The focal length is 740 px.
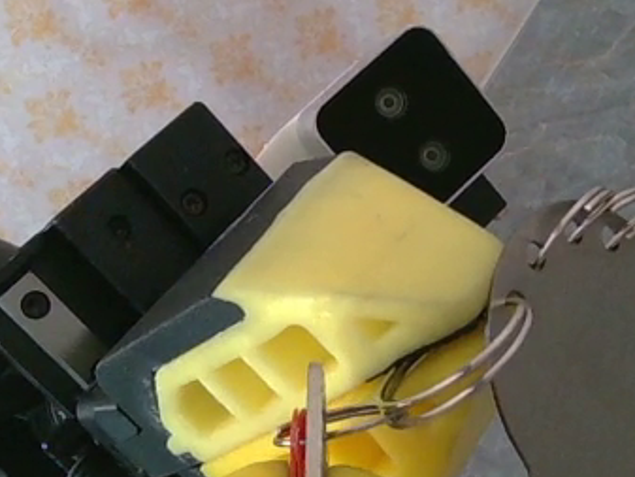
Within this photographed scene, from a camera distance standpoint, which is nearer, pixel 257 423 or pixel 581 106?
pixel 257 423

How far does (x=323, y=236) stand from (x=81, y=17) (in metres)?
0.673

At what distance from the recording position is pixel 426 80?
0.617ft

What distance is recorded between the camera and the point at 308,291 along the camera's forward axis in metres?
0.101

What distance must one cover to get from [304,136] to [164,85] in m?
0.596

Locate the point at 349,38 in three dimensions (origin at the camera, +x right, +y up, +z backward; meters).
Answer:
(0.034, 0.214, -0.788)

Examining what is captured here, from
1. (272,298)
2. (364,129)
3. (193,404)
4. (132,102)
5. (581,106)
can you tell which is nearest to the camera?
(272,298)

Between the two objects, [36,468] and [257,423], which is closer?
[257,423]

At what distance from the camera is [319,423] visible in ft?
0.283

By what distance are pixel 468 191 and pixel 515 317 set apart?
98mm

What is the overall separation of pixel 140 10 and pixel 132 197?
0.612m

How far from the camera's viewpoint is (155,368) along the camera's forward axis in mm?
123

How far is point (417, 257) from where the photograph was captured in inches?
4.07

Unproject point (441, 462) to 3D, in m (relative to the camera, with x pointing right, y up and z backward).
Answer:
(0.019, -0.034, -0.111)

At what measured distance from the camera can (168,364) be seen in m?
0.121

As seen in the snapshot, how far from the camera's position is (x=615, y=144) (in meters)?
0.555

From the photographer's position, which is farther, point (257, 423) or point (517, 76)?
point (517, 76)

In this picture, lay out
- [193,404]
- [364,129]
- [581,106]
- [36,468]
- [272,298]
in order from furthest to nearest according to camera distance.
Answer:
[581,106]
[36,468]
[364,129]
[193,404]
[272,298]

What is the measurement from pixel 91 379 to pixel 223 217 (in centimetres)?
4.5

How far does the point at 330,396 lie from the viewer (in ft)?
0.356

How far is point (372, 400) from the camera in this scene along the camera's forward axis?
10.9 centimetres

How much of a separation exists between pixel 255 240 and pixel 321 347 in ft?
0.062

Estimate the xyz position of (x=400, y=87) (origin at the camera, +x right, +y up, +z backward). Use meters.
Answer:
(0.021, 0.038, -0.186)
